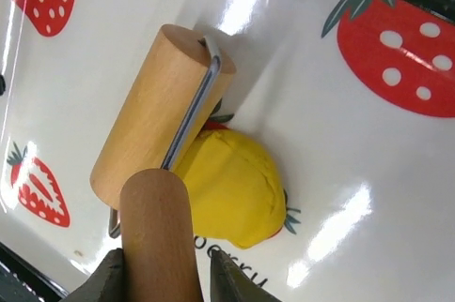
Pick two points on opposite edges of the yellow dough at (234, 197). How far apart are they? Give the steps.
Real span: about 6.8 cm
Endpoints: (213, 129), (250, 245)
Span in the image = sqrt((250 - 213)^2 + (245 - 129)^2) = 122 px
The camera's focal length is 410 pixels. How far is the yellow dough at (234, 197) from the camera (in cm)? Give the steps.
Distance = focal length * real span / span in the image = 410 * 6.8 / 122 = 22.9 cm
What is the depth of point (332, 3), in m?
0.17
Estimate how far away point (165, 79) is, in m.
0.18
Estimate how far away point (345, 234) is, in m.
0.21
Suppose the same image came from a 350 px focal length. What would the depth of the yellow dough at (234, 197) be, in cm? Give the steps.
Distance = focal length * real span / span in the image = 350 * 6.8 / 122 = 19.5 cm
